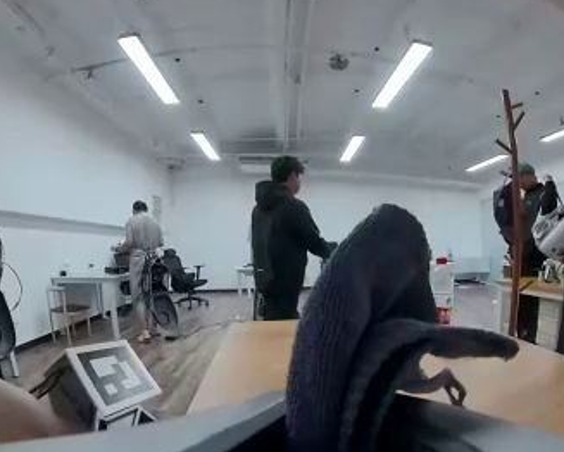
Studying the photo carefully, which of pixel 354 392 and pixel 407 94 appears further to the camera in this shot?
pixel 407 94

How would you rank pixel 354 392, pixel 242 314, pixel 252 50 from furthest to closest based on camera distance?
pixel 242 314 > pixel 252 50 > pixel 354 392

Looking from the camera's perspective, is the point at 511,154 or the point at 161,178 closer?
the point at 511,154

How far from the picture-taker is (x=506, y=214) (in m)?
0.877

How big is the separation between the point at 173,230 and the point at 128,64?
11.357 ft

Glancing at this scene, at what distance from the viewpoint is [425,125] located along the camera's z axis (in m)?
4.736

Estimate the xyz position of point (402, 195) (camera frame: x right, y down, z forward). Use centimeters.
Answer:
(274.6, -75.6, 564.5)

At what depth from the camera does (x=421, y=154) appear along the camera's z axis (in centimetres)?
562.5

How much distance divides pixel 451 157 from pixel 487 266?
2.785 m

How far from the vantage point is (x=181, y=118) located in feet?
14.951

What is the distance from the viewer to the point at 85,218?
11.701ft

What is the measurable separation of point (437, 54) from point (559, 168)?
11.403 ft

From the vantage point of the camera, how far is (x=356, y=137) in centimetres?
440.0

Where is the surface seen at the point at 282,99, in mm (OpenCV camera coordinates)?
(-41, -2035, 4111)

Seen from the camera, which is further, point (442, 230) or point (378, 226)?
point (442, 230)

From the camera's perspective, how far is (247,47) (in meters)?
3.021

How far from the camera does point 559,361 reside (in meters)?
0.328

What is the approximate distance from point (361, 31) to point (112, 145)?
163.45 inches

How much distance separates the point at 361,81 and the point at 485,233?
4434mm

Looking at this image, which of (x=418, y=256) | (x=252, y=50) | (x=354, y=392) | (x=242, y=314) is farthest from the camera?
(x=242, y=314)

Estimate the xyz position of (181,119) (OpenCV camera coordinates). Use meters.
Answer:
(-1.819, -1.919, 4.635)

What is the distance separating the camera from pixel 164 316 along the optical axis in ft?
10.638

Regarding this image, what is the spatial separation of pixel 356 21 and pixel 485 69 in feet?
6.968
